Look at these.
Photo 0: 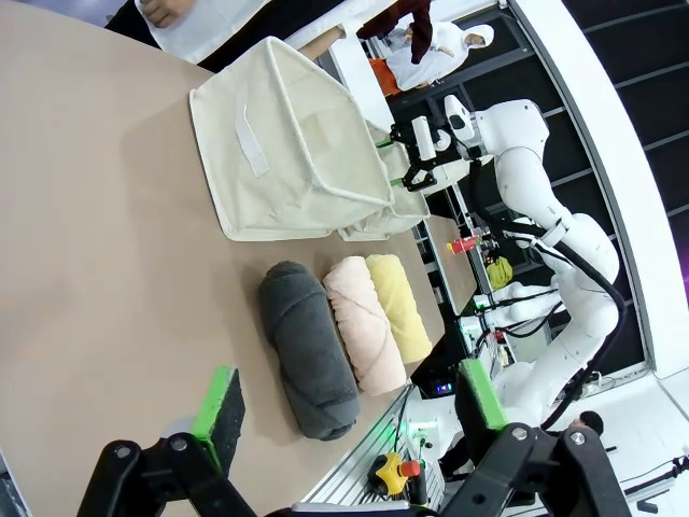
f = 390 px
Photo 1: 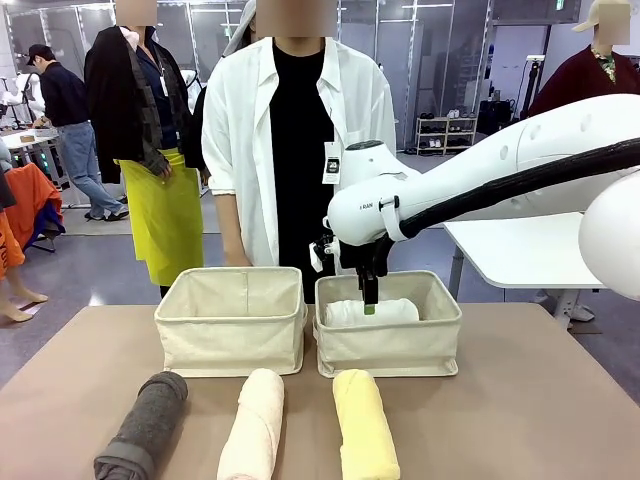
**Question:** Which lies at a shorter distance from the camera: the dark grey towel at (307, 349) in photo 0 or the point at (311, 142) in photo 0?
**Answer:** The dark grey towel at (307, 349) in photo 0.

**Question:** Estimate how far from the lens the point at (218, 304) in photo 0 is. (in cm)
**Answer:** Roughly 39.8 cm.

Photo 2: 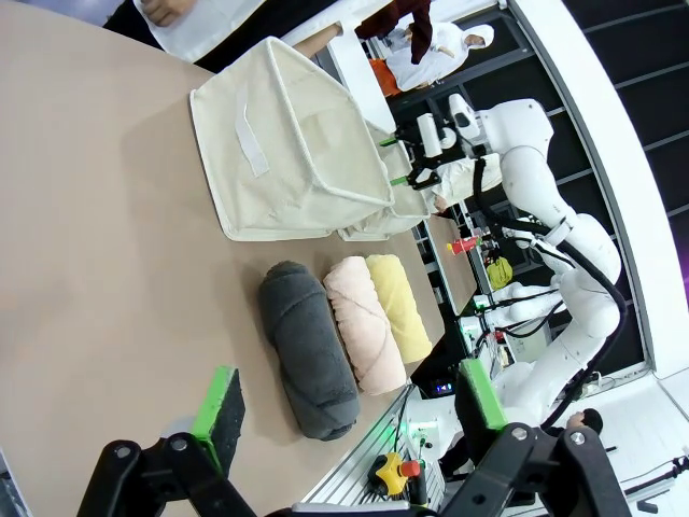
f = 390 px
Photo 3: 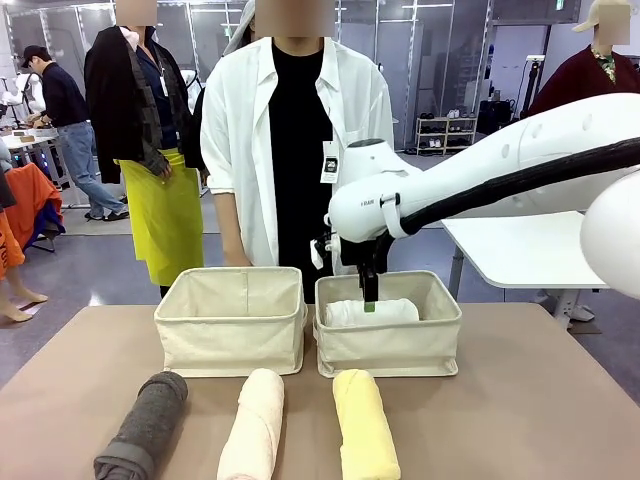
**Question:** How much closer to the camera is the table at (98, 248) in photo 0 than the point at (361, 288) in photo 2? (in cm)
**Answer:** 30.5 cm.

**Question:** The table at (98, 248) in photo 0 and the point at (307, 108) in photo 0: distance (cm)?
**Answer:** Roughly 45.3 cm.

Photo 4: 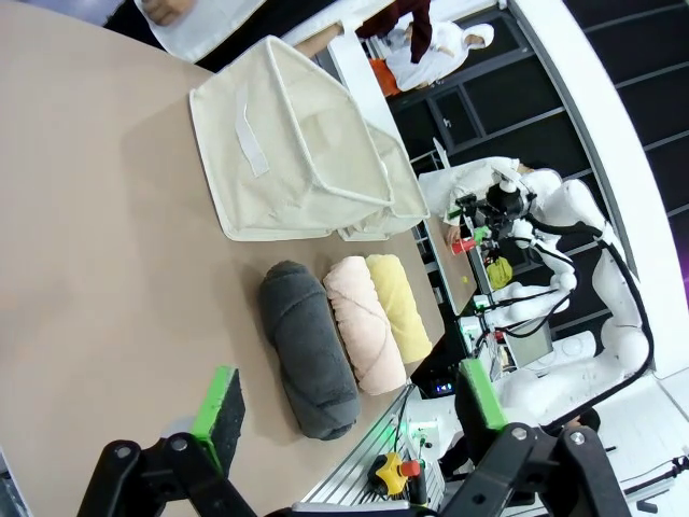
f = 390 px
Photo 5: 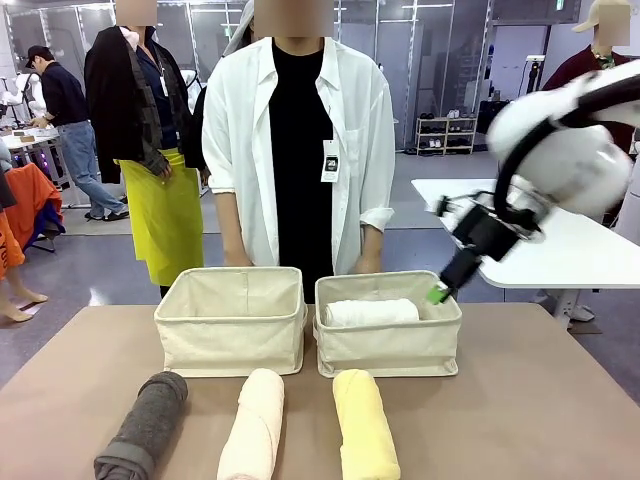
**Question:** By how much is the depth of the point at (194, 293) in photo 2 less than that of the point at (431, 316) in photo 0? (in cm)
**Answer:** 74.0 cm.

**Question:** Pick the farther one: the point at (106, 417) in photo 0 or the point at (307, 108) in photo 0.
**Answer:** The point at (307, 108) in photo 0.

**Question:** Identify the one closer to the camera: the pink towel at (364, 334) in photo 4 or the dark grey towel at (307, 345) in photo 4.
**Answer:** The dark grey towel.

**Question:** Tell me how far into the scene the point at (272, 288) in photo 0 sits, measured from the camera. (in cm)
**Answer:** Roughly 43.2 cm.

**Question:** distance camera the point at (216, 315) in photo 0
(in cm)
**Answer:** Roughly 39.0 cm.

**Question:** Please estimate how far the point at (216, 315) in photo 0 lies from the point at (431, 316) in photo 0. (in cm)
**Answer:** Roughly 82.3 cm.

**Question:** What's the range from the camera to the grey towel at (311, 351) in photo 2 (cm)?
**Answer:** Roughly 41.7 cm.

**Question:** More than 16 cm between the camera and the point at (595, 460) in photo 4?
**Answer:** No.

